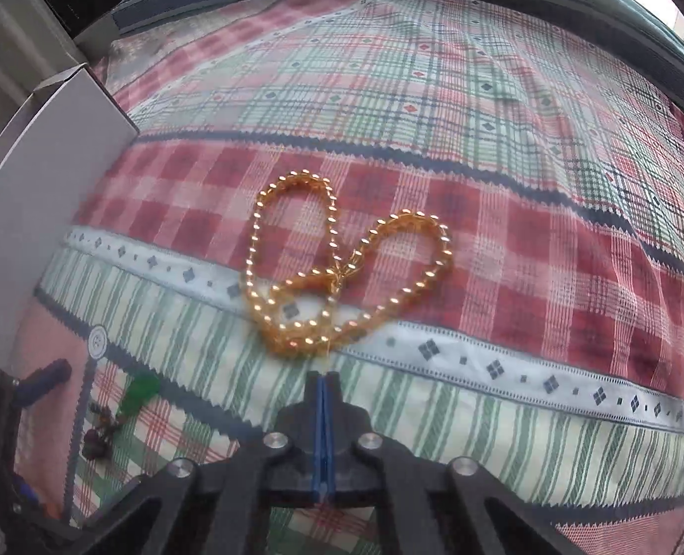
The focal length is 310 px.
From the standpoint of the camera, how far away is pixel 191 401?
5.14 inches

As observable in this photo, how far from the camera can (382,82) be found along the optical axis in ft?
0.639

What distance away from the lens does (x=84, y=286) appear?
0.164 metres

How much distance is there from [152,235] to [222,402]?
0.118 m

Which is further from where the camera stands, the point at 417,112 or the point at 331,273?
the point at 417,112

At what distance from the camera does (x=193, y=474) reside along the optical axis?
0.185 ft

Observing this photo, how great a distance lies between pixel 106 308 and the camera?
0.514ft

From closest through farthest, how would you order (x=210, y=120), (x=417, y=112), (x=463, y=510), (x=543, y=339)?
(x=463, y=510), (x=543, y=339), (x=417, y=112), (x=210, y=120)

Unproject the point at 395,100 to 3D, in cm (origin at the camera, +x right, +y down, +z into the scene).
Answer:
(3.9, -12.4, 18.5)

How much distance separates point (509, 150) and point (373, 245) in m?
0.113

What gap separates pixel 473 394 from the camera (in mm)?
115

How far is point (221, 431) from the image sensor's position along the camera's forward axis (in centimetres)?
12.4

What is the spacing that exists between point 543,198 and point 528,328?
0.079 meters

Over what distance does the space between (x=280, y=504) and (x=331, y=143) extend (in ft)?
0.598

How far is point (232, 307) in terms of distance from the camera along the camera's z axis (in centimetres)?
14.6

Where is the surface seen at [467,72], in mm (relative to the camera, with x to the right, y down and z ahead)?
(104, -167, 192)

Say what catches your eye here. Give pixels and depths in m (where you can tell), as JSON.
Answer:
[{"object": "gold bead strand", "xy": [336, 273]}, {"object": "patchwork bedspread", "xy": [524, 104], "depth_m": 0.171}, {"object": "white box", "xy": [28, 194]}]

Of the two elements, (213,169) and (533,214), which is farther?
(213,169)
